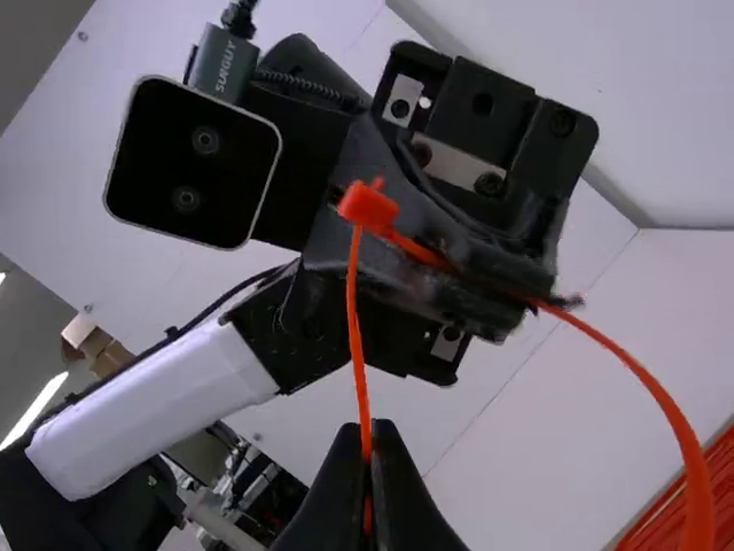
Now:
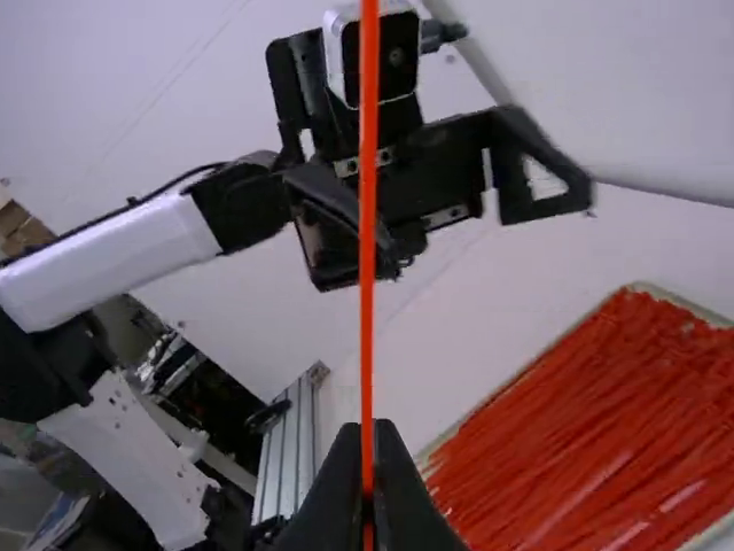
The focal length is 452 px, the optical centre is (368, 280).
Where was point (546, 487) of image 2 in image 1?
out of view
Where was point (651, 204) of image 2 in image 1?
out of view
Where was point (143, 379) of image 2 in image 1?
[222, 492]
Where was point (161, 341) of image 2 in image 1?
[237, 449]
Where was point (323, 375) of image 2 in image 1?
hidden
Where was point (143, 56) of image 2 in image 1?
hidden
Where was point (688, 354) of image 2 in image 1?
out of view
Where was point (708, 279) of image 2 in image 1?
out of view
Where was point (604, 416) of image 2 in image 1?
out of view
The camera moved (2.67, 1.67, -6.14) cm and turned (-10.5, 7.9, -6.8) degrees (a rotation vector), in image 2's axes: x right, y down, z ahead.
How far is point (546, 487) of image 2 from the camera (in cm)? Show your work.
Match in image 1: out of view, so can't triangulate
Depth by eye ≈ 42.7 cm
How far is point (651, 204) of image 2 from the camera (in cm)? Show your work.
Match in image 1: out of view, so can't triangulate
Depth by eye ≈ 62.7 cm
